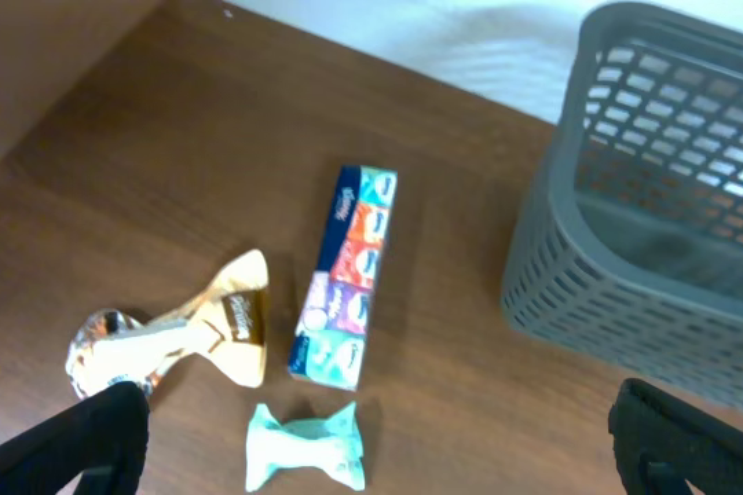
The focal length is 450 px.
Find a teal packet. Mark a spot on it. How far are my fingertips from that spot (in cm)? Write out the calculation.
Where the fingertips would meet: pixel (394, 406), depth ~ 9.5 cm
Teal packet: pixel (319, 444), depth ~ 43.1 cm
Ahead = object depth - fingertip depth = 43.1 - 9.5 = 33.6 cm
Right of the fingertips ~ -7.6 cm
Down from the fingertips ~ 15.7 cm
Straight-line distance = sqrt(ahead**2 + right**2 + down**2) = sqrt(33.6**2 + (-7.6)**2 + 15.7**2) = 37.9 cm
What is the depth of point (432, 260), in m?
0.587
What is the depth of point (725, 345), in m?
0.348
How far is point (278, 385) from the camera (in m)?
0.497
